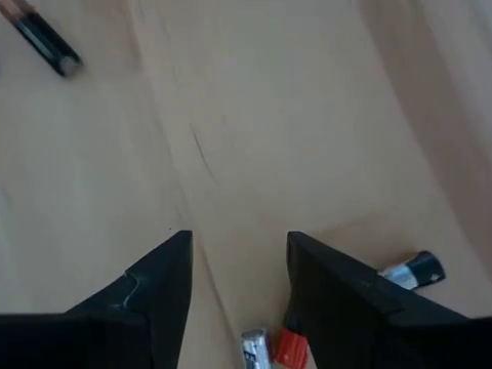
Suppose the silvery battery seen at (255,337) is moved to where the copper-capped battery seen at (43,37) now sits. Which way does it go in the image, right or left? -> left
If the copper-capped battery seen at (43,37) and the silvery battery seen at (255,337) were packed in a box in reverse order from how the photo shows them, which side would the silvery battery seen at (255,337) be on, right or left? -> left
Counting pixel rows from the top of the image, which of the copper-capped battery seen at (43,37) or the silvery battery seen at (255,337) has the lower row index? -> the copper-capped battery
